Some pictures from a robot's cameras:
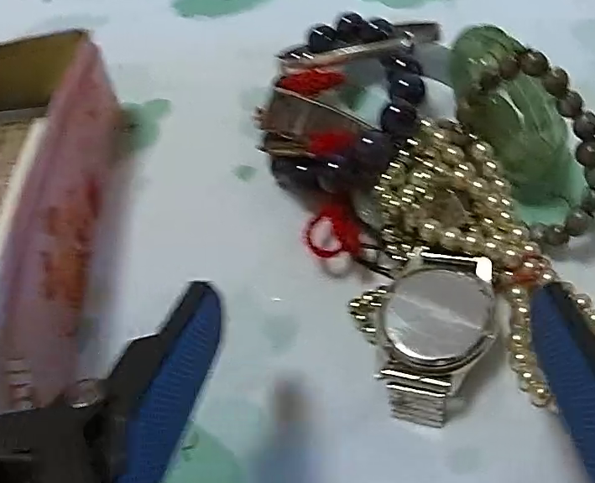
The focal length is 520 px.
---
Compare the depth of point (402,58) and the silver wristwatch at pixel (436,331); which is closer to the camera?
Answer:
the silver wristwatch at pixel (436,331)
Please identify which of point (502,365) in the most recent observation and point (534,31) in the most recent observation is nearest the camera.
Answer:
point (502,365) in the most recent observation
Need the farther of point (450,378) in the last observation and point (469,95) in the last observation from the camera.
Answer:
point (469,95) in the last observation
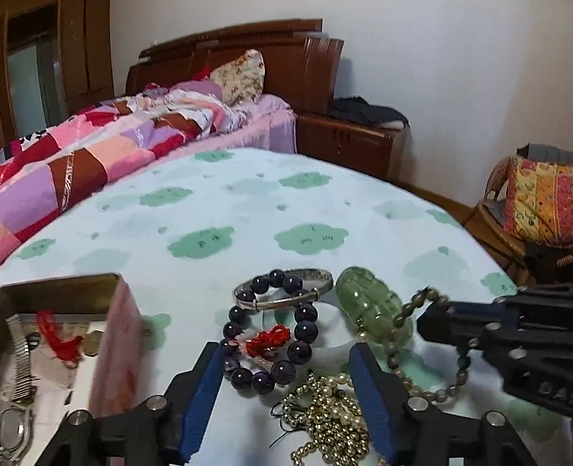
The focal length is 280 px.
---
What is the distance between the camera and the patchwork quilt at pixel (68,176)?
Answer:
635mm
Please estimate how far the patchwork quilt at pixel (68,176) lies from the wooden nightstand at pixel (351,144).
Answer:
1221mm
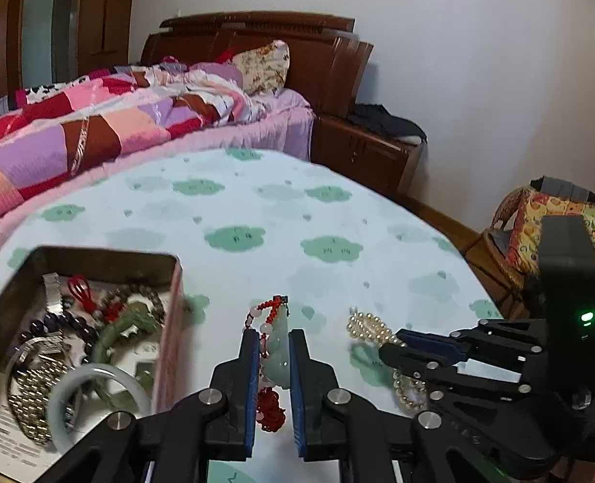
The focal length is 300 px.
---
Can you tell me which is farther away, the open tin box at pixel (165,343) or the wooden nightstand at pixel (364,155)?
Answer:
the wooden nightstand
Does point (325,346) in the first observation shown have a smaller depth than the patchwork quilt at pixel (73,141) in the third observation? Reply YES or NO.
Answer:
YES
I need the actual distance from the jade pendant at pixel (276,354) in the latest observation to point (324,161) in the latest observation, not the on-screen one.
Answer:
1528mm
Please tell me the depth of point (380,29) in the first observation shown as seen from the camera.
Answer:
195mm
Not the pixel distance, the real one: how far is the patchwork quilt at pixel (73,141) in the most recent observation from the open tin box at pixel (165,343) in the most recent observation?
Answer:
805mm
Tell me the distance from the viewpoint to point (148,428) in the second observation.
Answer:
55mm
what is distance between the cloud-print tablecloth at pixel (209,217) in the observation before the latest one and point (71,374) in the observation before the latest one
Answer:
209mm
